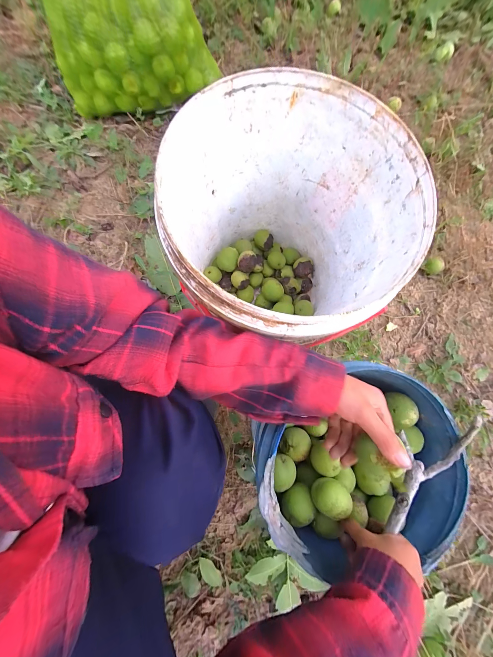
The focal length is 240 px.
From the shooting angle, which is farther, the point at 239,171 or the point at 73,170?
the point at 73,170

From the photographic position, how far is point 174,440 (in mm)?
205

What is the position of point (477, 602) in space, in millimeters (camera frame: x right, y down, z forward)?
(441, 523, 451)

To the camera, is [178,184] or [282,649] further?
[178,184]

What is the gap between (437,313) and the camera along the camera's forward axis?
61.3 cm

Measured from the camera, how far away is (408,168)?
0.287 m

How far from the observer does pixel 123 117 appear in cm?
69.4

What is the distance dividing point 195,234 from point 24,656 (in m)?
0.442

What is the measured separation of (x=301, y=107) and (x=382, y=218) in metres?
0.182

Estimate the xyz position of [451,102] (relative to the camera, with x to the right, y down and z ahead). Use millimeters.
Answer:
(645, -710, 744)

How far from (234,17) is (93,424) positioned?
135.5 centimetres

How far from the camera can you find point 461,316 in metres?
0.619

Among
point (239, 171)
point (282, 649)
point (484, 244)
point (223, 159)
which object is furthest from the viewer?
point (484, 244)

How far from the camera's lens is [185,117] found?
255mm

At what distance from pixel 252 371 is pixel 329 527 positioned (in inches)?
10.52

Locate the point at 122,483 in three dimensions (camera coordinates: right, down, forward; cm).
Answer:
(-9.6, 12.0, 18.3)

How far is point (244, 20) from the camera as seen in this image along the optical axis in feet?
2.736

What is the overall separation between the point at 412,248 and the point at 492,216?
2.266ft

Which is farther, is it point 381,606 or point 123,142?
point 123,142

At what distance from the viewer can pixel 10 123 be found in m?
0.736

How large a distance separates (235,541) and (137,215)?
2.733 ft

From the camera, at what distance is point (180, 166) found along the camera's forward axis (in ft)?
0.954

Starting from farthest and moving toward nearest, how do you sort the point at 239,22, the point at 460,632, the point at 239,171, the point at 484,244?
the point at 239,22 → the point at 484,244 → the point at 460,632 → the point at 239,171
